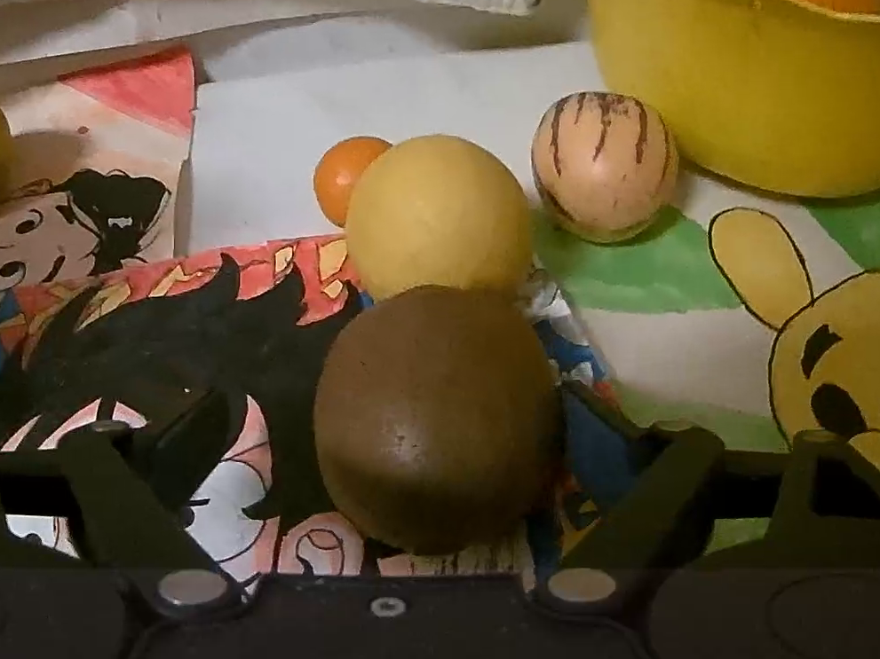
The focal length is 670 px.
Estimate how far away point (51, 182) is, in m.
0.286
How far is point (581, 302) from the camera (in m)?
0.211
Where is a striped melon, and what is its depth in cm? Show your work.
Position in the image: (604, 167)
Edges: (563, 98), (645, 229)
Span in pixels = √((645 - 563)² + (229 - 98)²) = 155 px
Actual span ≈ 5.3 cm
Distance = focal length × actual span / span in pixels = 670 × 5.3 / 155 = 22.9 cm
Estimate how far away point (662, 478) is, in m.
0.076
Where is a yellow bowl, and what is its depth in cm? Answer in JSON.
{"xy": [764, 87], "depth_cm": 19.9}
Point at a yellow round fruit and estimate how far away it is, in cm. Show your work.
Position in the image: (440, 215)
Edges: (345, 220), (530, 211)
Span in pixels = √((530 - 345)² + (220 - 211)²) = 185 px
Actual span ≈ 5.3 cm
Distance = focal length × actual span / span in pixels = 670 × 5.3 / 185 = 19.2 cm
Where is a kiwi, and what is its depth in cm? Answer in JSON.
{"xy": [435, 415], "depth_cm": 13.5}
